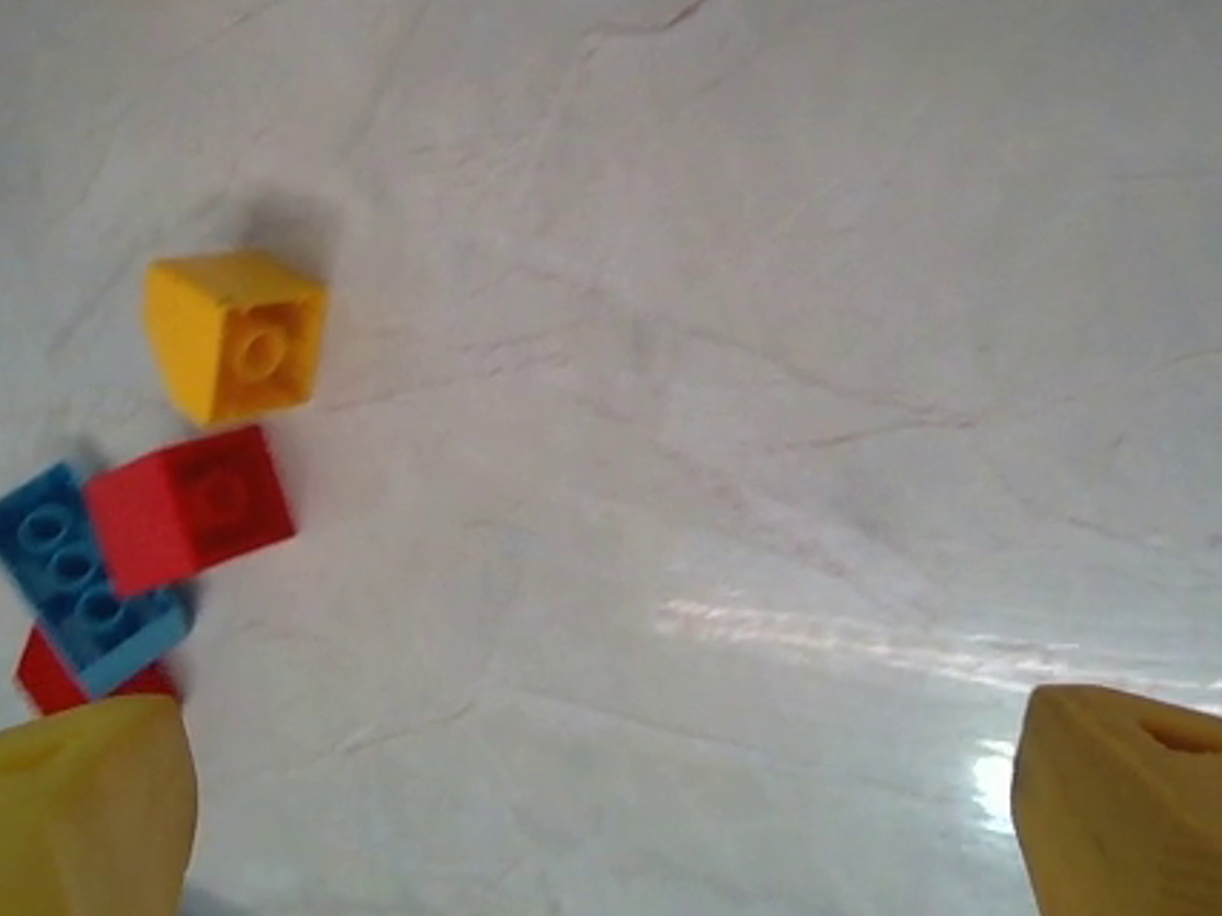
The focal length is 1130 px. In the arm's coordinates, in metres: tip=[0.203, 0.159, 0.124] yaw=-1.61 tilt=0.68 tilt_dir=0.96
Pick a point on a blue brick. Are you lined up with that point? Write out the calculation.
Blue brick: pixel (38, 528)
Going straight down, the gripper lands at: (986, 470)
Error right in the image: about -0.268 m
Error up in the image: about -0.049 m
Image right, in the arm's axes = (cos(yaw), sin(yaw)) = (cos(-1.61), sin(-1.61)) = (-0.039, -0.999)
Image up, in the arm's axes = (-sin(yaw), cos(yaw)) = (0.999, -0.039)
Move = error right * image right + error up * image up = -0.268 * (-0.039, -0.999) + (-0.049) * (0.999, -0.039) = (-0.038, 0.270) m
Goal = tip + move = (0.203, 0.159) + (-0.038, 0.270) = (0.165, 0.429) m
Distance to move = sqrt((-0.038)^2 + 0.270^2) = 0.273 m
Lined up (within 0.02 m)? 0.273 >= 0.02, so no
